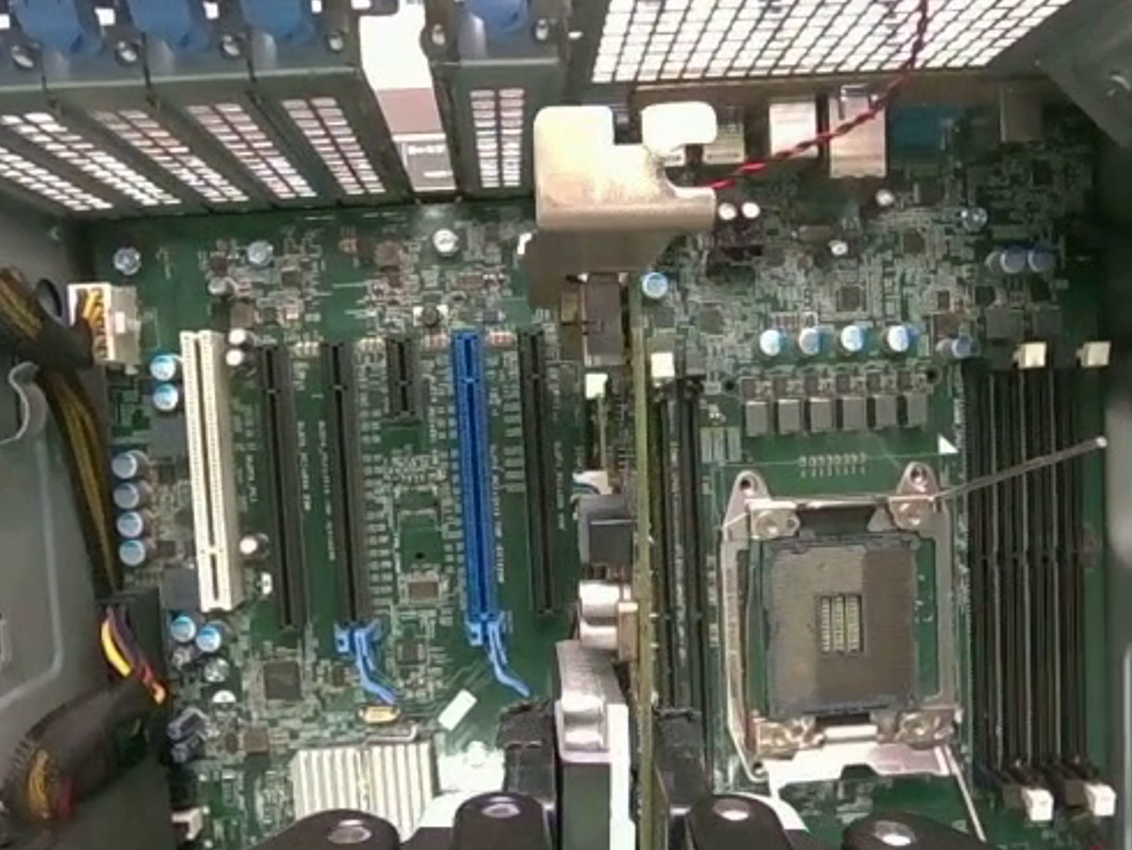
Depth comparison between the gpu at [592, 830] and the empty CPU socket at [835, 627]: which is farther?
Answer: empty CPU socket
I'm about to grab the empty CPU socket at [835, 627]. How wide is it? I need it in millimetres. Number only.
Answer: 51
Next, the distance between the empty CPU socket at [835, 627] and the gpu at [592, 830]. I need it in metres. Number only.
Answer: 0.191
